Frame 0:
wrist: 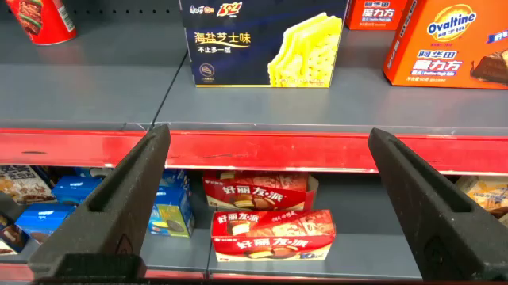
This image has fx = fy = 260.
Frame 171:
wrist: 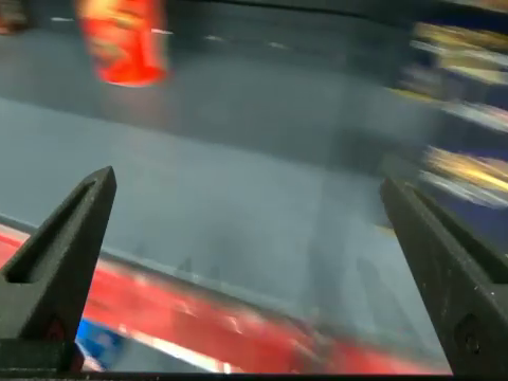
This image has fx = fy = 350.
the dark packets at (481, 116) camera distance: 0.190 m
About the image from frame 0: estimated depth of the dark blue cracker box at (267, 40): 0.282 m
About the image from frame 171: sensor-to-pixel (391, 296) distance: 0.206 m
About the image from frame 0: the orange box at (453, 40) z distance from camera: 0.276 m
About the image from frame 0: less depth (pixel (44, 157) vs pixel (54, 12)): Pixel (44, 157)
